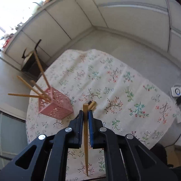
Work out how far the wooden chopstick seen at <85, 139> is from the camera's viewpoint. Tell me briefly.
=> The wooden chopstick seen at <85, 139> has a depth from the camera of 12.6 centimeters.
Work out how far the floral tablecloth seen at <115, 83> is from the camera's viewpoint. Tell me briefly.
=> The floral tablecloth seen at <115, 83> has a depth from the camera of 26.6 centimeters.
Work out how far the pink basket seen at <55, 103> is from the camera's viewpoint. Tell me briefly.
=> The pink basket seen at <55, 103> has a depth from the camera of 22.5 centimeters.
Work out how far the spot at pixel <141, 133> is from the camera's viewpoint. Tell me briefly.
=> The spot at pixel <141, 133> has a depth from the camera of 16.7 centimeters.
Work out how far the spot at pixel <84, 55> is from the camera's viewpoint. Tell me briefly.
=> The spot at pixel <84, 55> has a depth from the camera of 41.6 centimeters.
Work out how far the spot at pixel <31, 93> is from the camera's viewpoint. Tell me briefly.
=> The spot at pixel <31, 93> has a depth from the camera of 52.5 centimeters.
